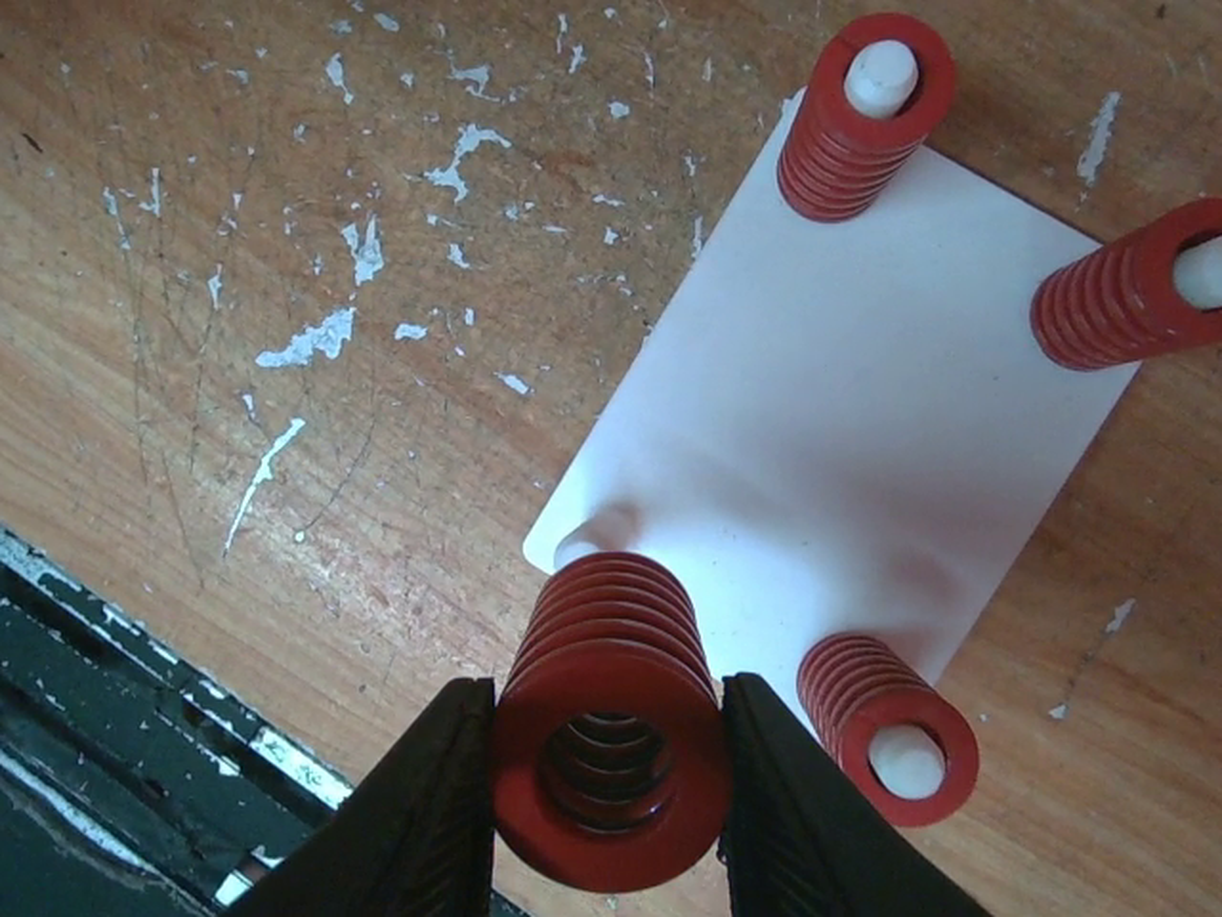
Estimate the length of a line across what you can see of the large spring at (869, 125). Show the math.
Physical span ~ 2.8 cm
Edge pixels: (811, 76), (908, 157)
Span in pixels = sqrt((908 - 811)**2 + (157 - 76)**2) = 126 px
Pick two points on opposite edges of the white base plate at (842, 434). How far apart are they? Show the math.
Physical span ~ 11.8 cm
Edge pixels: (665, 313), (1029, 534)
Span in pixels = sqrt((1029 - 665)**2 + (534 - 313)**2) = 426 px
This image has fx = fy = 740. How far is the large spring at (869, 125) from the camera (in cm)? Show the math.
Distance from the camera = focal length * physical span / span in pixels = 740 * 2.8 / 126 = 16.4 cm
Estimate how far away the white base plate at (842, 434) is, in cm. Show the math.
Distance from the camera = focal length * physical span / span in pixels = 740 * 11.8 / 426 = 20.5 cm
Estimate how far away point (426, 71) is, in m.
0.235
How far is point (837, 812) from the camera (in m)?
0.060
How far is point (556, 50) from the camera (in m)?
0.231
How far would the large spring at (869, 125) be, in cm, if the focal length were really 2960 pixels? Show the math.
Distance from the camera = focal length * physical span / span in pixels = 2960 * 2.8 / 126 = 65.8 cm
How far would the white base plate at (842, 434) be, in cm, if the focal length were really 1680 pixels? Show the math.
Distance from the camera = focal length * physical span / span in pixels = 1680 * 11.8 / 426 = 46.5 cm
